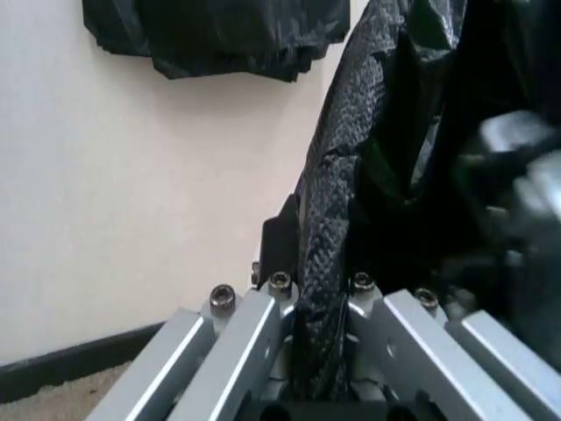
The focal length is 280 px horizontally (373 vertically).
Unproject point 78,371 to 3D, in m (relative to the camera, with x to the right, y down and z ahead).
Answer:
(-0.349, 0.202, 0.481)

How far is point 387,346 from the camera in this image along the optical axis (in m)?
0.08

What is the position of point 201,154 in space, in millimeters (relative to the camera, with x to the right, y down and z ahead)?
(-132, -75, 470)

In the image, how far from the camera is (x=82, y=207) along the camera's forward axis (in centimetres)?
41.7

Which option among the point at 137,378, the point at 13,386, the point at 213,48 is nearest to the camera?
the point at 137,378

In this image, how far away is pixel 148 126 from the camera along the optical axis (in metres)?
0.42

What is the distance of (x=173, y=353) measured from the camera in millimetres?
72

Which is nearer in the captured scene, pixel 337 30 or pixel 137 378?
pixel 137 378

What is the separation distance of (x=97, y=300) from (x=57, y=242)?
0.316 feet

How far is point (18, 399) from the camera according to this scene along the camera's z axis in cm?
45.0

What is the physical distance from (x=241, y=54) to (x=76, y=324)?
423 millimetres

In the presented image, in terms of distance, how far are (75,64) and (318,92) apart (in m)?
0.38

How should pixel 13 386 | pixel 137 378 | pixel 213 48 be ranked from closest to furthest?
pixel 137 378 → pixel 213 48 → pixel 13 386

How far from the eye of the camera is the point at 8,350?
43.2cm

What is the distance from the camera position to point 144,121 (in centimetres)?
41.9

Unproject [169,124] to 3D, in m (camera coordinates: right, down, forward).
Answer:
(-0.172, -0.104, 0.435)

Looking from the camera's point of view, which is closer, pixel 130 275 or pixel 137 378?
pixel 137 378

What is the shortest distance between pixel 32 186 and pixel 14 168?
2.5cm

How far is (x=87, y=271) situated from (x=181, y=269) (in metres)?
0.15

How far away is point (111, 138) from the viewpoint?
407 millimetres

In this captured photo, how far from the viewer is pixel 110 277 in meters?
0.47

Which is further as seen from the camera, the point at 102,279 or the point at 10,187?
the point at 102,279

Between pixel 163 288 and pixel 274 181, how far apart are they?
25.2cm
